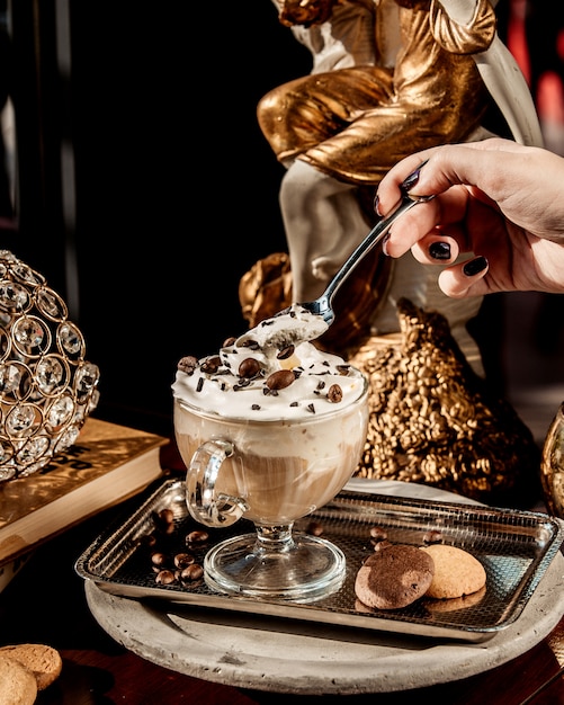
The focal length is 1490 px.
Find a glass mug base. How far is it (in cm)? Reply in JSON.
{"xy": [276, 569], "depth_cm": 76.0}
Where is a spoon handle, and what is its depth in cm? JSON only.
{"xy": [369, 243], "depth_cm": 82.4}
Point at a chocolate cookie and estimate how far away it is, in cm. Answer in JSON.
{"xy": [394, 577], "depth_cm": 72.0}
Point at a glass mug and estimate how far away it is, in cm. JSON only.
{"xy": [269, 494], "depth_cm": 72.3}
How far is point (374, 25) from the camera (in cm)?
102.6
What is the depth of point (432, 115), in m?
0.95
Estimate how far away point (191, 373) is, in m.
0.76
